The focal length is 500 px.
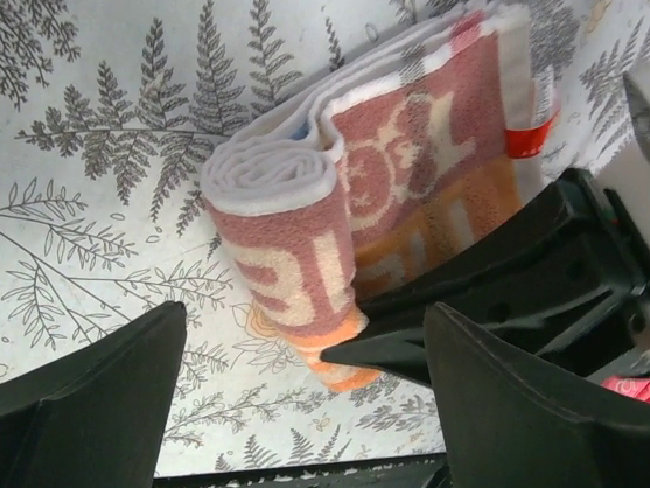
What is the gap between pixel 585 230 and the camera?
19.2 cm

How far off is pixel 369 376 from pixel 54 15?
0.209m

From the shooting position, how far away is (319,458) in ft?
1.130

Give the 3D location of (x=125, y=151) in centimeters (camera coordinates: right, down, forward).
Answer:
(-6.7, -3.1, 16.6)

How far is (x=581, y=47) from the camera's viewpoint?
0.917 feet

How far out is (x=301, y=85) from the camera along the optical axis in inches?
7.52

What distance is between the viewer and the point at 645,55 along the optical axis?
0.322 meters

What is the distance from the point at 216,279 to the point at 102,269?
4.9 cm

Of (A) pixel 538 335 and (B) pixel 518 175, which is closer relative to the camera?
(A) pixel 538 335

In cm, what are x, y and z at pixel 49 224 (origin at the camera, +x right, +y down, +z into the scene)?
(-9.1, -0.6, 16.3)

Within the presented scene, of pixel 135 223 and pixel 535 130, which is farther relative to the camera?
pixel 535 130

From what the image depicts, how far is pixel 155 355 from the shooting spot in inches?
4.77

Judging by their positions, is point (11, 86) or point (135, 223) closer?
point (11, 86)

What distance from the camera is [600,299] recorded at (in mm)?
176

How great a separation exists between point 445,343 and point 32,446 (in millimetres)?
93

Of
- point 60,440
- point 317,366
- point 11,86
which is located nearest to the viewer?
point 60,440

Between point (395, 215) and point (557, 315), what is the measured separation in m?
0.079

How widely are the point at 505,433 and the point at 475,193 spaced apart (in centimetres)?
17.7

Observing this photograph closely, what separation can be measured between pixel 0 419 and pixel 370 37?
0.592 feet

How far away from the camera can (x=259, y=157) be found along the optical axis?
0.166 meters

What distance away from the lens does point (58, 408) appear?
7.5 cm

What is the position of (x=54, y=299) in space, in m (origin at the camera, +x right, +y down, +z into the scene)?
(-0.097, 0.020, 0.177)

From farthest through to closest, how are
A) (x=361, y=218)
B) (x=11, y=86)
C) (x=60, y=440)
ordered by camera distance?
1. (x=361, y=218)
2. (x=11, y=86)
3. (x=60, y=440)
